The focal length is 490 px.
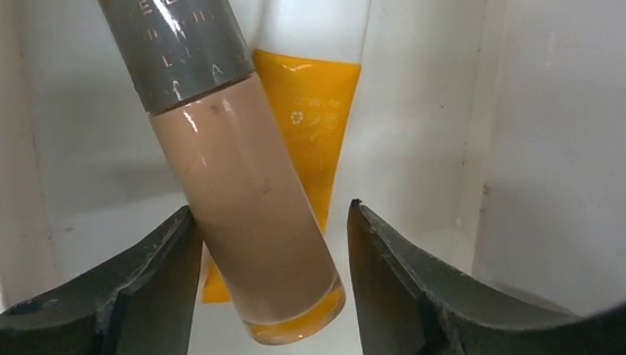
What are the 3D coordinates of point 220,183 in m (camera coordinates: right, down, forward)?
(-0.023, 0.001, 0.118)

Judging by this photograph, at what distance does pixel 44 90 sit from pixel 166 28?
60 mm

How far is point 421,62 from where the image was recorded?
18.1 cm

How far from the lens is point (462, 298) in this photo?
3.17 inches

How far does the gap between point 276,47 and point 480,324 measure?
0.099 meters

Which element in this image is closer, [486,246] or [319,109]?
[486,246]

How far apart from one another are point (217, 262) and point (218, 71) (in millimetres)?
52

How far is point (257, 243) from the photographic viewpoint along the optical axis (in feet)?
0.407

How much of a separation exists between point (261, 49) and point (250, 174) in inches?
1.68

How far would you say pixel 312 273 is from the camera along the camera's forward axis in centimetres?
13.2

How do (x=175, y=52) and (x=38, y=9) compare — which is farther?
(x=38, y=9)

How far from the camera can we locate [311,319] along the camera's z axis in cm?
13.5

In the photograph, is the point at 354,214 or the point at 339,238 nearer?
the point at 354,214

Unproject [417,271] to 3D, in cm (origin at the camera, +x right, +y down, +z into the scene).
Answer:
(1.9, 1.8, 9.4)

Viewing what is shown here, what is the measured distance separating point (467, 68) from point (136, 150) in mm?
127

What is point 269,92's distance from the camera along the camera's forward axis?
141mm

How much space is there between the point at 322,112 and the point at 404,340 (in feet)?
0.256

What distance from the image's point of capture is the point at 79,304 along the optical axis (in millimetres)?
72

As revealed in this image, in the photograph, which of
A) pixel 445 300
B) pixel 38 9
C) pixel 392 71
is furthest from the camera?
pixel 392 71

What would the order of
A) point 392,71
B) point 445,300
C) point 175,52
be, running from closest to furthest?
point 445,300
point 175,52
point 392,71

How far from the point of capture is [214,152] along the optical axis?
0.115 meters

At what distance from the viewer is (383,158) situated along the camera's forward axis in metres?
0.189

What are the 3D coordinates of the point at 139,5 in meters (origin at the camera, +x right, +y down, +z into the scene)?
(-0.039, -0.038, 0.104)
